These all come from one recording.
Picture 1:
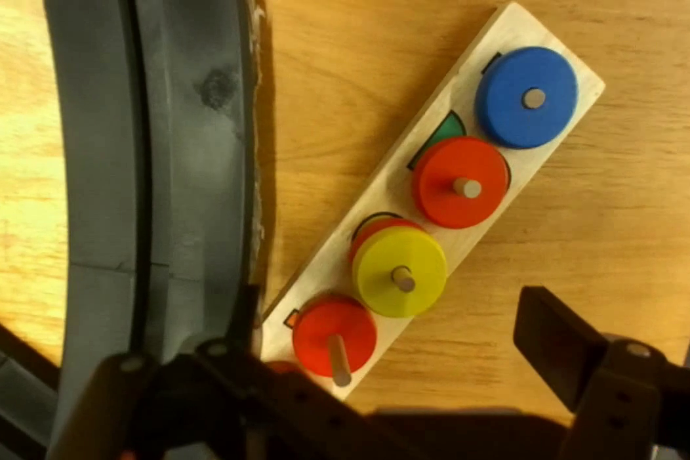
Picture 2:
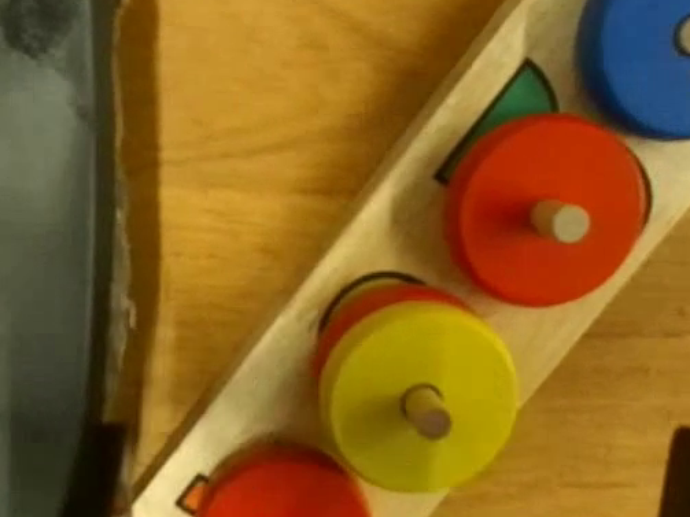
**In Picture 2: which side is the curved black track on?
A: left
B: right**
A

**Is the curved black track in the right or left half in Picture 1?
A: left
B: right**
A

